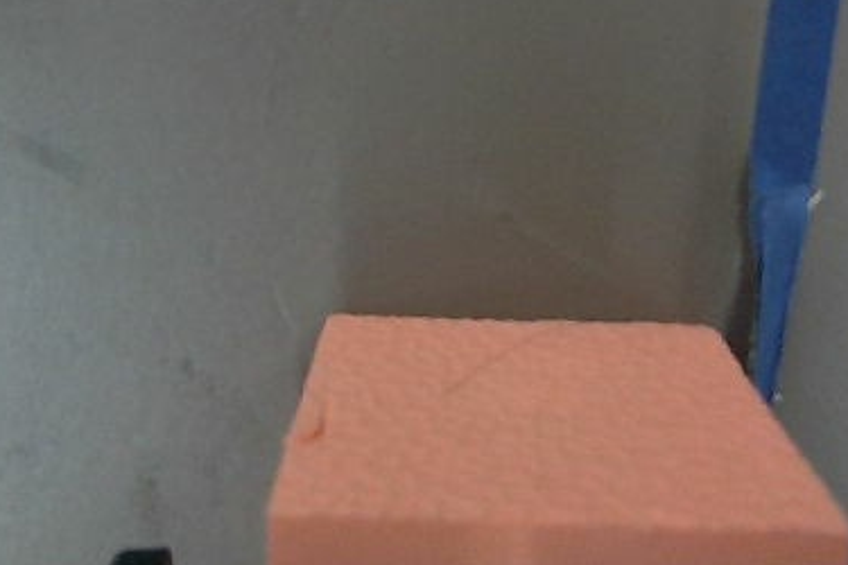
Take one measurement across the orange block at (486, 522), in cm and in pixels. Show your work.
True span ≈ 5.9 cm
Opposite edges: (270, 522), (846, 522)
Apparent span = 846 - 270 = 576 px
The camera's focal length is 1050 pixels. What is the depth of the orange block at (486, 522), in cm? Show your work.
Depth = focal length × true span / apparent span = 1050 × 5.9 / 576 = 10.8 cm
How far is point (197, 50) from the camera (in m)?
0.153
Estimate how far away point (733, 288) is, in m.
0.158
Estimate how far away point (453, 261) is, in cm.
15.9
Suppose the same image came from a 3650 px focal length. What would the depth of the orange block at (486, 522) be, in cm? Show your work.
Depth = focal length × true span / apparent span = 3650 × 5.9 / 576 = 37.4 cm
